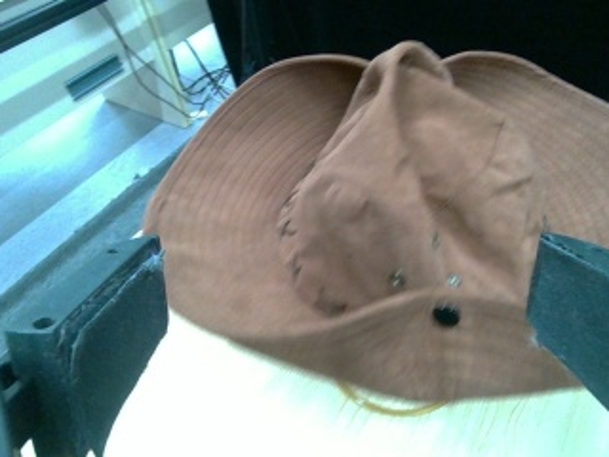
The photo places the hat at [413, 219] at a depth of 21.1 centimeters.
Pixel [520, 376] is at a depth of 20.2 centimeters.
Between pixel [375, 183] and pixel [259, 136], the object deeper in the scene is pixel [259, 136].
Judging by eye, pixel [465, 301] is 19.7 centimeters from the camera.
